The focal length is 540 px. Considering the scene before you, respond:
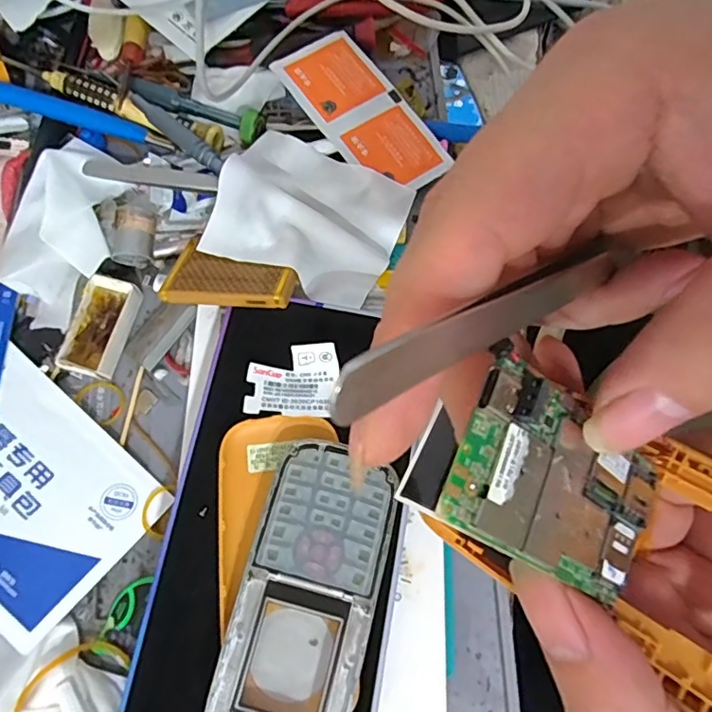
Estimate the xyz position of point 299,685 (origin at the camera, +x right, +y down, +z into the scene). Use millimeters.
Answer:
(-22, 130, 216)

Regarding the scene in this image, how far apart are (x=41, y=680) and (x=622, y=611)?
0.23m

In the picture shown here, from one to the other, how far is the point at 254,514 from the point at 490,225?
0.18 meters

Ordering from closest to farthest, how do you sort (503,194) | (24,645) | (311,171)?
(503,194) < (24,645) < (311,171)

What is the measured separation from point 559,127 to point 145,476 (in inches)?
8.98

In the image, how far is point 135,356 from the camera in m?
0.27

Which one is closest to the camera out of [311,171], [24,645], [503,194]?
[503,194]

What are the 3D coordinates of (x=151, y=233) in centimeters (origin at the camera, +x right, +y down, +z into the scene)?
(-9.9, -6.0, 25.5)

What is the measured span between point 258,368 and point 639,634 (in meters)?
0.17

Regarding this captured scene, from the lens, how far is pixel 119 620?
237 millimetres

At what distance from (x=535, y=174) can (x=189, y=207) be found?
0.755 feet

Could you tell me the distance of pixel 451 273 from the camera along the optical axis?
0.300ft

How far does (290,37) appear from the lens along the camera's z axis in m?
0.30

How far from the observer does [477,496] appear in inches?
3.95

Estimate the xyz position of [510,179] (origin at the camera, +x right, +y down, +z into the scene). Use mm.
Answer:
(26, -30, 91)

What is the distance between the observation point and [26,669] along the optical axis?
0.730ft

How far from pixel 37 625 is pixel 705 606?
0.801 feet

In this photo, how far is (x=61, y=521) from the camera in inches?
9.34

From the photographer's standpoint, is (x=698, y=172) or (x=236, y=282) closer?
(x=698, y=172)

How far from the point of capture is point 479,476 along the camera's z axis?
0.10 m

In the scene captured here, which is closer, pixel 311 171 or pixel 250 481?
pixel 250 481

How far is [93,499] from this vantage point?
9.55 inches
